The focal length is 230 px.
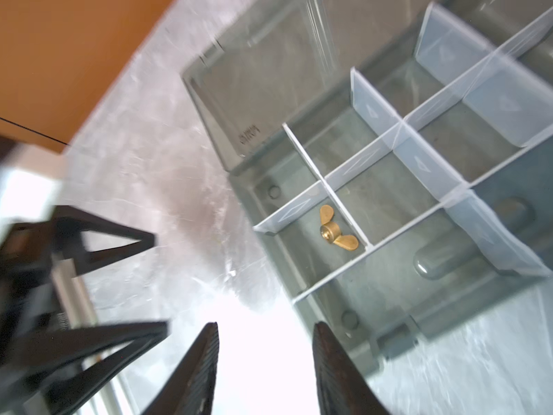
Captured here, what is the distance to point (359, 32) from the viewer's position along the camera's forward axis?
268 mm

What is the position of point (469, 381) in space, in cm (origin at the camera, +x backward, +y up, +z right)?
(-19.1, -12.5, 14.8)

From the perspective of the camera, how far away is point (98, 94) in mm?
429

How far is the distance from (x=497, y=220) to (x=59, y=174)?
26.2 centimetres

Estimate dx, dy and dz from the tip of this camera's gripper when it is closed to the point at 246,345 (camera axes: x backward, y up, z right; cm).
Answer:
(-15.4, -8.9, -2.6)

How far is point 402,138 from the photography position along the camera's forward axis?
0.638ft

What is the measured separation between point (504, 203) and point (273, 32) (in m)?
0.308

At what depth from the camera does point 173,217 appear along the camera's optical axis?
1.015ft

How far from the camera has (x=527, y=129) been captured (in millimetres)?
186

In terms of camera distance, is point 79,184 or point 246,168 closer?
point 246,168

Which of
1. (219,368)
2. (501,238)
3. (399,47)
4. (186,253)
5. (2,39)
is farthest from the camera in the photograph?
(2,39)

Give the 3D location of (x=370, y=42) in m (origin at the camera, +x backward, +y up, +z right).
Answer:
(-0.262, 0.174, 0.104)

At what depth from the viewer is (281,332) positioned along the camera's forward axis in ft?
0.788

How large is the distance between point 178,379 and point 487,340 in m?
0.234

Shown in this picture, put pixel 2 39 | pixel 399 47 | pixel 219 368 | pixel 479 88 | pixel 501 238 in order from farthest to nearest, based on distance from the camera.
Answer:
pixel 2 39, pixel 219 368, pixel 399 47, pixel 479 88, pixel 501 238

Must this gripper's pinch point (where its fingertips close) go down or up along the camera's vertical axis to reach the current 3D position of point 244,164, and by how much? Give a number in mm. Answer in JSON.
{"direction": "up", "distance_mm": 90}

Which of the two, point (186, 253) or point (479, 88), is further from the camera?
point (186, 253)

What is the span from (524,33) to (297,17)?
0.228m

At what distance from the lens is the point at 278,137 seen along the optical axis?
9.04 inches

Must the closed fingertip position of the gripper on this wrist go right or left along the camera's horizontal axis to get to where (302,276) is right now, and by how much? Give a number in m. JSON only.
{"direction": "right", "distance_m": 0.031}

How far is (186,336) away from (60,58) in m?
0.465

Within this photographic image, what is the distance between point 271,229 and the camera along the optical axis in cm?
23.3

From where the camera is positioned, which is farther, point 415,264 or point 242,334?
point 242,334

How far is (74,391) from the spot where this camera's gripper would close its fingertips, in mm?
138

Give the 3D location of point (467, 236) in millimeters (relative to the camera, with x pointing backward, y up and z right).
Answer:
(-204, -22, 159)

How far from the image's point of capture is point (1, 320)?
12.8 cm

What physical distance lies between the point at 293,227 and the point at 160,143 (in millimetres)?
239
